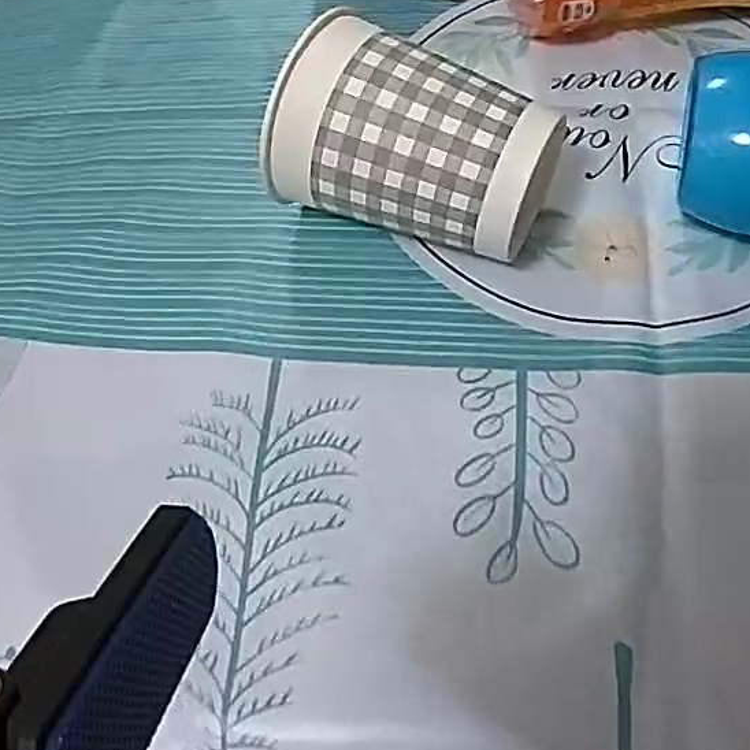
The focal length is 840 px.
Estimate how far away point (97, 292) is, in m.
0.293
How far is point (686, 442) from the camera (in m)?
0.254
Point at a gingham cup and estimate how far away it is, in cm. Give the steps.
Location: (378, 132)
Opposite edges: (382, 226), (438, 56)
Size in the image = √((438 − 382)² + (226 − 56)²) = 179 px
Physical size ≈ 5.8 cm
Distance = focal length × physical size ÷ size in the image = 840 × 5.8 ÷ 179 = 27.2 cm
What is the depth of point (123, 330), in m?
0.283
